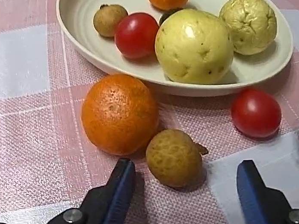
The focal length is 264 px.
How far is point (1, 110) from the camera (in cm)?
13.7
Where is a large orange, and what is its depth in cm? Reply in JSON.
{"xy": [120, 114], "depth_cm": 12.0}
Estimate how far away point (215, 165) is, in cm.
14.7
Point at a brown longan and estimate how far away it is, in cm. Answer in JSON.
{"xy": [175, 158], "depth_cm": 11.8}
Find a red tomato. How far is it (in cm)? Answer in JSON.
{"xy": [256, 112], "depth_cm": 15.0}
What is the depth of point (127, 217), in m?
0.118
